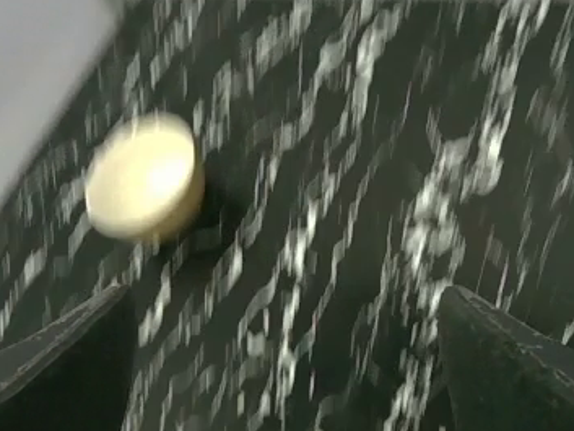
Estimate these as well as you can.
more distant: the spot at pixel (545,194) or the spot at pixel (558,350)	spot at pixel (545,194)
more distant: the spot at pixel (230,418) or the spot at pixel (18,103)	spot at pixel (18,103)
more distant: the spot at pixel (340,373) or the spot at pixel (165,104)	spot at pixel (165,104)
the spot at pixel (493,257) distance from viewpoint (cm)	47.7
the spot at pixel (230,418) to the spot at pixel (18,103) straight line (cm)	50.6
